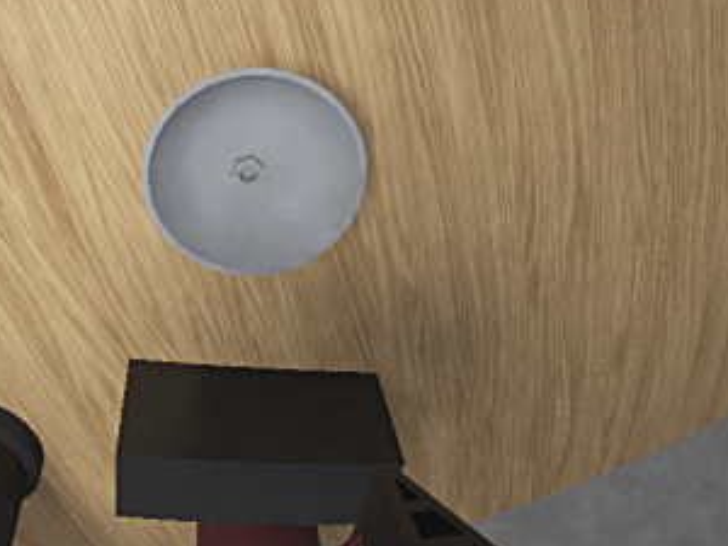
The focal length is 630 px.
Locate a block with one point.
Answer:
(251, 442)

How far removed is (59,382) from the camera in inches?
12.74

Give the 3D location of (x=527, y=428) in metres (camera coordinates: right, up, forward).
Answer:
(0.120, -0.109, 0.431)

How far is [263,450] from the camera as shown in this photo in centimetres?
29.5

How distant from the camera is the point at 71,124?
249mm

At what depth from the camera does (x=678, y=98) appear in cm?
31.6

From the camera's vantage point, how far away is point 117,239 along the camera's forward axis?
0.933 ft

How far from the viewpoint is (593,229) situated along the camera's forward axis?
1.142ft

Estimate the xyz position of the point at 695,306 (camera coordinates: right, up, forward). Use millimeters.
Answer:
(239, -27, 409)

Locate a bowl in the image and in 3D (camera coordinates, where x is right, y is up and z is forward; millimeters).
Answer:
(289, 188), at (-34, 39, 287)

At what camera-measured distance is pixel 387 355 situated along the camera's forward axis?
362mm

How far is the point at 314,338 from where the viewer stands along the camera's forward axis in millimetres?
343
